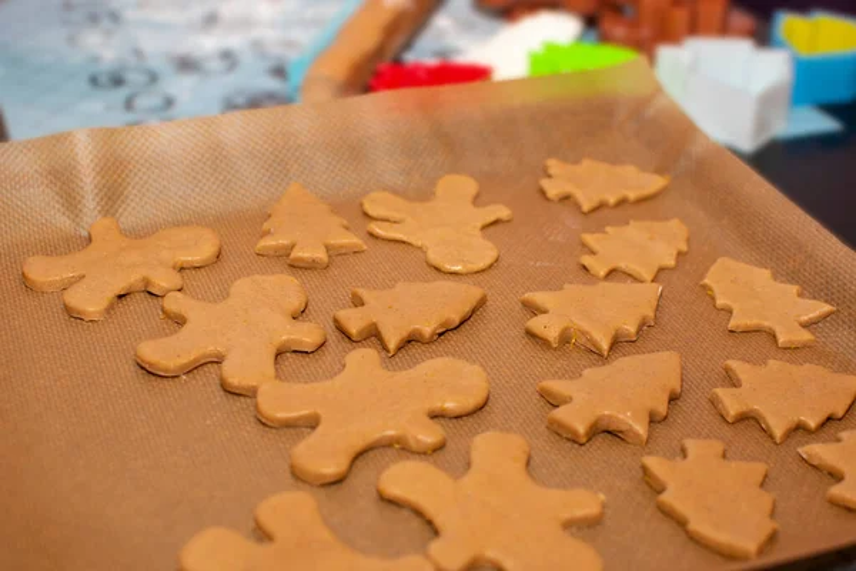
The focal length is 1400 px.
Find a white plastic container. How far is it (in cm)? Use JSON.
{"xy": [729, 87], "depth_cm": 82.1}
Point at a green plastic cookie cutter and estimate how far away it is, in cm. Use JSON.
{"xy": [577, 57], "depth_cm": 84.2}
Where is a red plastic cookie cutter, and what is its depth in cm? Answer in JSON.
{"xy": [425, 74], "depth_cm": 82.5}
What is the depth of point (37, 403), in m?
0.585
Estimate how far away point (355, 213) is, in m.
0.691
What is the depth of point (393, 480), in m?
0.552
